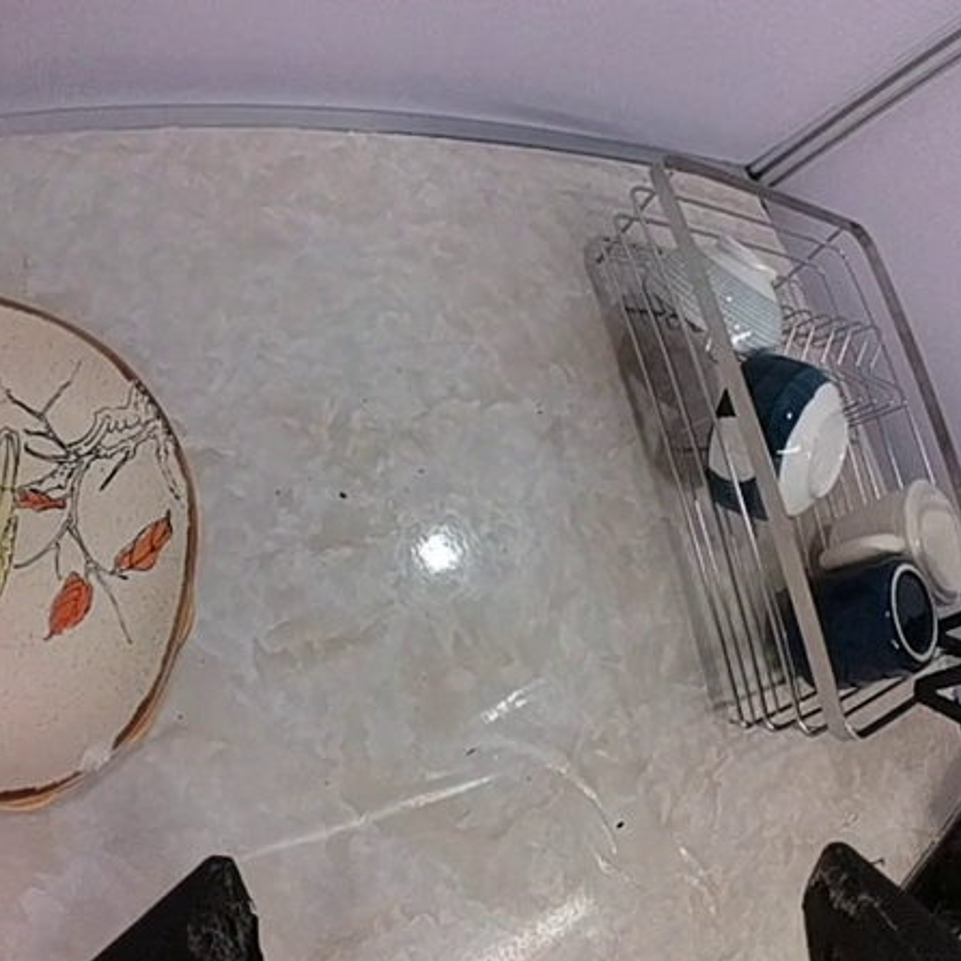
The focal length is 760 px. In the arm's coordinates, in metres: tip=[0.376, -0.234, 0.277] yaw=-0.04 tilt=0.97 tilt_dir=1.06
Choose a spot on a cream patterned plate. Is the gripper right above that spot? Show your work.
Cream patterned plate: pixel (9, 500)
Going straight down, the gripper lands at: (195, 820)
Gap right in the picture ≈ -0.098 m
Gap up in the picture ≈ 0.114 m
Picture right, in the arm's axes = (cos(yaw), sin(yaw)) = (cos(-0.04), sin(-0.04)) = (0.999, -0.040)
Picture up, in the arm's axes = (-sin(yaw), cos(yaw)) = (0.040, 0.999)
Move = gap right × picture right + gap up × picture up = -0.098 × (0.999, -0.040) + 0.114 × (0.040, 0.999) = (-0.093, 0.118) m
Target = tip + move = (0.376, -0.234) + (-0.093, 0.118) = (0.283, -0.116) m
Distance to move = √((-0.093)² + 0.118²) = 0.150 m
Lined up (within 0.02 m)? 0.150 ≥ 0.02, so no
